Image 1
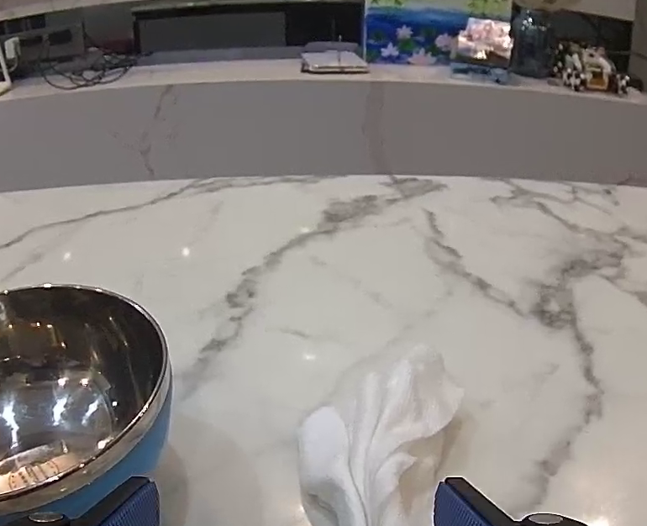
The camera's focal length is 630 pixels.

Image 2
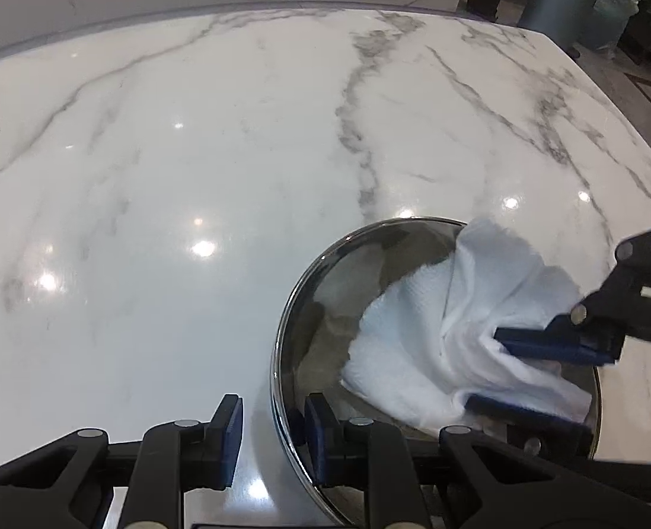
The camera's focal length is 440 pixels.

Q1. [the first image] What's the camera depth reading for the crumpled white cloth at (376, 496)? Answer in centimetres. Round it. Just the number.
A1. 21

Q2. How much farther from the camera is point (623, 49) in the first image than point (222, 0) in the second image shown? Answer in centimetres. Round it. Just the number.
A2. 43

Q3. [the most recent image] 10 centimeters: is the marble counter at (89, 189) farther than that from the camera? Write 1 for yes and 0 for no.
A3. 1

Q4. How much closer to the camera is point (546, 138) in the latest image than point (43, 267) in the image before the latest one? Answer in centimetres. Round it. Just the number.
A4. 7

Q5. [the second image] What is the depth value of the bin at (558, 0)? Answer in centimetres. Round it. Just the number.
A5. 129

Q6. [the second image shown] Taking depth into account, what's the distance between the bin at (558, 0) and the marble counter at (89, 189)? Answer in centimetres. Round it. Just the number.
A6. 176

